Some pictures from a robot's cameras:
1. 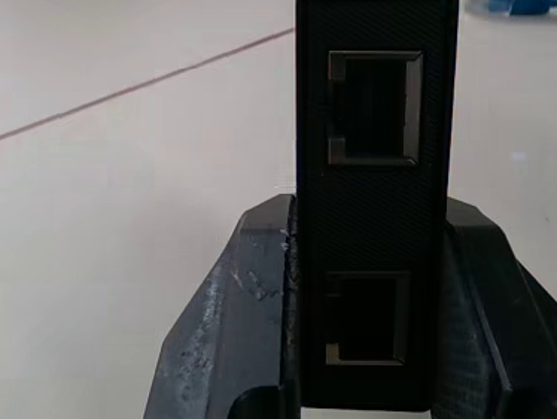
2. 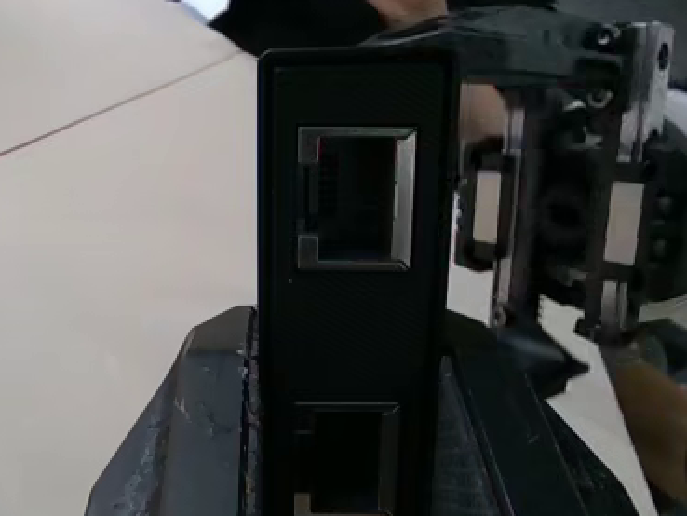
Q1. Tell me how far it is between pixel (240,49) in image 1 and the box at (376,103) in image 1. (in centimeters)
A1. Around 19.8 centimetres.

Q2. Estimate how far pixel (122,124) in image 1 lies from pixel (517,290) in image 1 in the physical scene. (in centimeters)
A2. roughly 17.4 centimetres

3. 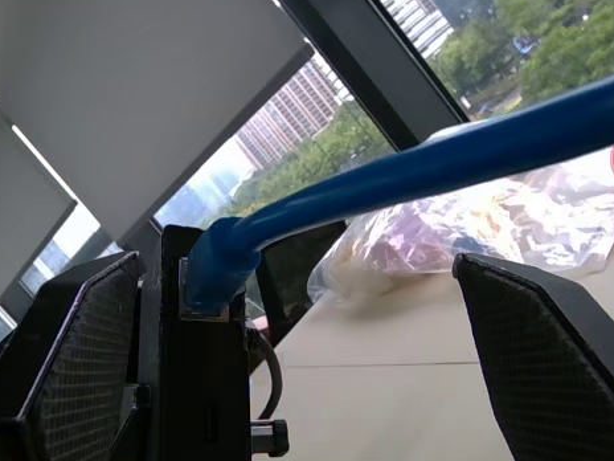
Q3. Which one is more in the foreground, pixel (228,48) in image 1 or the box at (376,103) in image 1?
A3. Looks like the box at (376,103) in image 1.

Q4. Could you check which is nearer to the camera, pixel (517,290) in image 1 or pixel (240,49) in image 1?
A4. Pixel (517,290) in image 1 is closer to the camera.

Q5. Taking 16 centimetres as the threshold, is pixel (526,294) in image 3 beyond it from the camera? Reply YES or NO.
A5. NO

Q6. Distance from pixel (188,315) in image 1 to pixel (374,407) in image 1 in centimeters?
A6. Close to 3.3 centimetres.

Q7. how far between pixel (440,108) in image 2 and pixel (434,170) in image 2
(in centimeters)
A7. Just about 0.7 centimetres.

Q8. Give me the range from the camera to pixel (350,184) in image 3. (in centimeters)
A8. I'd estimate 7.9 centimetres.

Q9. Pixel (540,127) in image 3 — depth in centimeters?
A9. Depth: 6.5 centimetres.

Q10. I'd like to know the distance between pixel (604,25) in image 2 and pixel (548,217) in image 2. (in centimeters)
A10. 4.5 centimetres or so.

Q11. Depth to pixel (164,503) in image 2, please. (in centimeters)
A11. Roughly 6.1 centimetres from the viewpoint.

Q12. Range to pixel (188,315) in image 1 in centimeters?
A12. It's roughly 7.0 centimetres from the lens.

